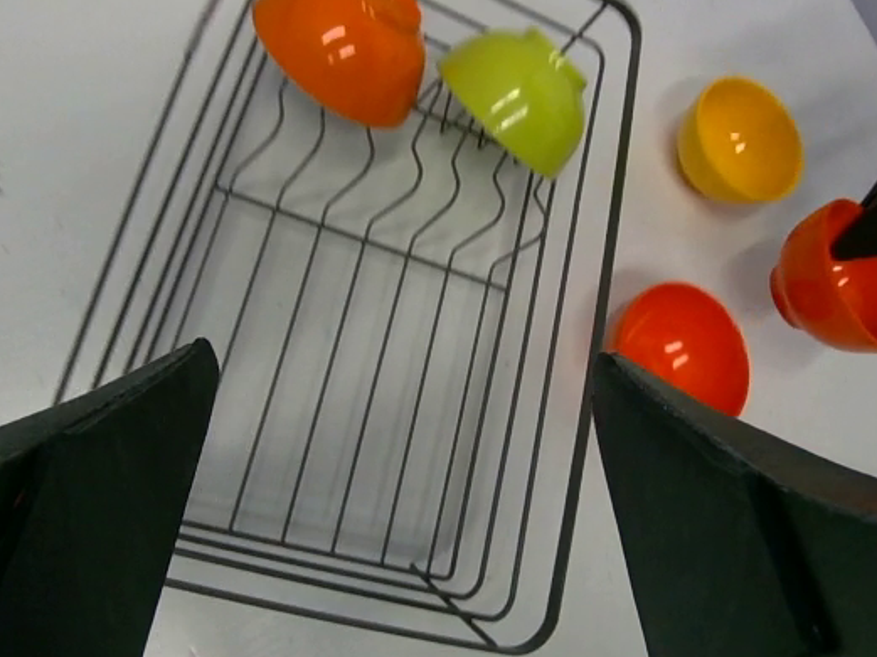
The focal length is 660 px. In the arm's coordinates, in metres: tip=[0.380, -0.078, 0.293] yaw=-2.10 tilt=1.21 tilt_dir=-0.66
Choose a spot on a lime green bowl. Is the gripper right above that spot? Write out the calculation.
Lime green bowl: at (510, 78)
Going straight down, the gripper lands at: (264, 442)
Gap right in the image ≈ 0.112 m
Gap up in the image ≈ 0.209 m
Image right, in the arm's axes = (cos(yaw), sin(yaw)) = (cos(-2.10), sin(-2.10)) = (-0.505, -0.863)
Image up, in the arm's axes = (-sin(yaw), cos(yaw)) = (0.863, -0.505)
Move = gap right × image right + gap up × image up = 0.112 × (-0.505, -0.863) + 0.209 × (0.863, -0.505) = (0.124, -0.202) m
New position = tip + move = (0.380, -0.078) + (0.124, -0.202) = (0.504, -0.280) m
Distance to move = √(0.124² + (-0.202)²) = 0.237 m
Lined up (within 0.02 m)? 0.237 ≥ 0.02, so no
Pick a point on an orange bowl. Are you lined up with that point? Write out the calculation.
Orange bowl: at (675, 331)
Going straight down, the gripper lands at: (264, 442)
Gap right in the image ≈ 0.296 m
Gap up in the image ≈ 0.093 m
Image right, in the arm's axes = (cos(yaw), sin(yaw)) = (cos(-2.10), sin(-2.10)) = (-0.505, -0.863)
Image up, in the arm's axes = (-sin(yaw), cos(yaw)) = (0.863, -0.505)
Move = gap right × image right + gap up × image up = 0.296 × (-0.505, -0.863) + 0.093 × (0.863, -0.505) = (-0.069, -0.302) m
New position = tip + move = (0.380, -0.078) + (-0.069, -0.302) = (0.311, -0.380) m
Distance to move = √((-0.069)² + (-0.302)²) = 0.310 m
Lined up (within 0.02 m)? 0.310 ≥ 0.02, so no
